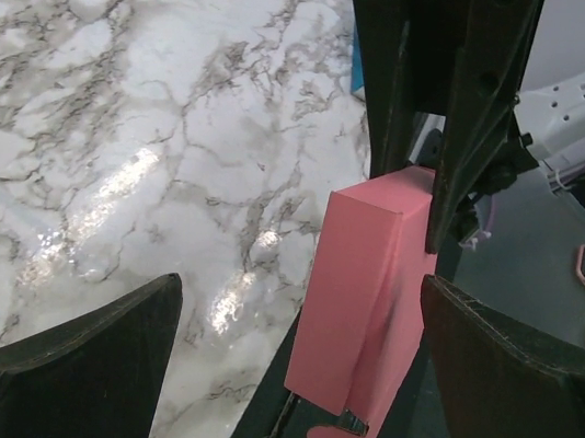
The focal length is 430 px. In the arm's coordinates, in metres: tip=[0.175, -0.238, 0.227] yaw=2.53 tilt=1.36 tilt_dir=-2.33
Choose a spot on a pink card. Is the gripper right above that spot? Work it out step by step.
Pink card: pixel (359, 330)
Spot straight below the gripper: (299, 282)
Offset right in the image ≈ 0.020 m
Offset up in the image ≈ -0.016 m
Image right, in the arm's axes = (cos(yaw), sin(yaw)) = (cos(2.53), sin(2.53)) = (-0.819, 0.574)
Image up, in the arm's axes = (-sin(yaw), cos(yaw)) = (-0.574, -0.819)
Move = offset right × image right + offset up × image up = 0.020 × (-0.819, 0.574) + (-0.016) × (-0.574, -0.819) = (-0.007, 0.025) m
Target = tip + move = (0.175, -0.238) + (-0.007, 0.025) = (0.168, -0.213) m
Distance to move = √((-0.007)² + 0.025²) = 0.026 m
Lined up (within 0.02 m)? 0.026 ≥ 0.02, so no
